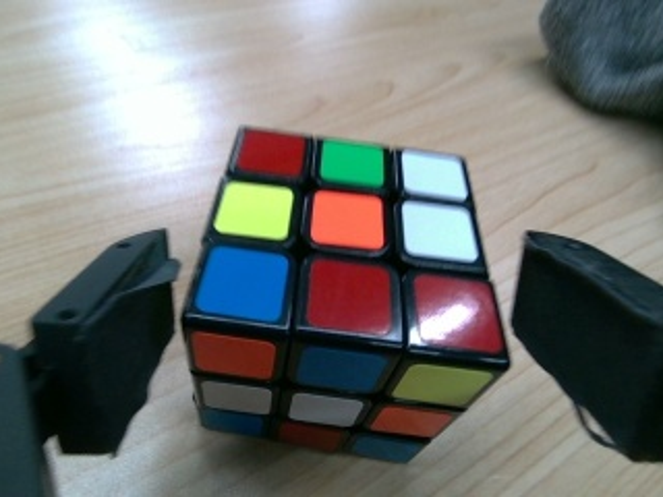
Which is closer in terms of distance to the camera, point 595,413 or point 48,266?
point 595,413

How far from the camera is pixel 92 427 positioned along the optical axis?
0.210 feet

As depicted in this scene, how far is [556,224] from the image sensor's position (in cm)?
18.6

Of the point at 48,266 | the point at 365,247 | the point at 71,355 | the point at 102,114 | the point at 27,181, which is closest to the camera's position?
the point at 71,355

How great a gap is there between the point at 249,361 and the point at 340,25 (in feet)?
0.85

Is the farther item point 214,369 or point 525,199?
point 525,199

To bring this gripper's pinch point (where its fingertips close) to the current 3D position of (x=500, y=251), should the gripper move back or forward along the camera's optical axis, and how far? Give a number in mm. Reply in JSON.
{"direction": "forward", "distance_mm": 61}

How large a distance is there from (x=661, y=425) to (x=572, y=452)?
0.230 ft

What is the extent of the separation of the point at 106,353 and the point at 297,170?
48 mm

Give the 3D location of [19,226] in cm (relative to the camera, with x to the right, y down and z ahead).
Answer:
(-10.9, -0.8, 14.9)

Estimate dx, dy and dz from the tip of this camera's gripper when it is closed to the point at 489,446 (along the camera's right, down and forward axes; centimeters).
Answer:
(4.1, 5.2, 1.3)

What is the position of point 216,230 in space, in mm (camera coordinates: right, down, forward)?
(-21, -3, 79)

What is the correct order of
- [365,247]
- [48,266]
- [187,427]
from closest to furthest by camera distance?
[365,247]
[187,427]
[48,266]

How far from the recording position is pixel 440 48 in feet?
0.90

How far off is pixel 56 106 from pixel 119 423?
17.8 centimetres

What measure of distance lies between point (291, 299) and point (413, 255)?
0.076ft

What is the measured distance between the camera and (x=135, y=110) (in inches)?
7.79

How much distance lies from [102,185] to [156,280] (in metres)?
0.11

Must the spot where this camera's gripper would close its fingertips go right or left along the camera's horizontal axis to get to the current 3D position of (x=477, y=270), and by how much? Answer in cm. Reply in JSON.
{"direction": "right", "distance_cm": 2.4}

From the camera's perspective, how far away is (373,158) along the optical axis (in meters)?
0.10

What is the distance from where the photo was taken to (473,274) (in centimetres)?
7.9

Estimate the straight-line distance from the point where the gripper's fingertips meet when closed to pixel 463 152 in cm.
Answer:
12.2

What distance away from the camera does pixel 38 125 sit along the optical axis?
0.18 m

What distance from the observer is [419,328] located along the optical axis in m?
0.07

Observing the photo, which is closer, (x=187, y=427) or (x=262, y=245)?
(x=262, y=245)

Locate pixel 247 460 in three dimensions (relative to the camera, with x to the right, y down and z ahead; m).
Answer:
(-0.021, 0.054, 0.113)

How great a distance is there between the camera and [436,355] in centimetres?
6.9
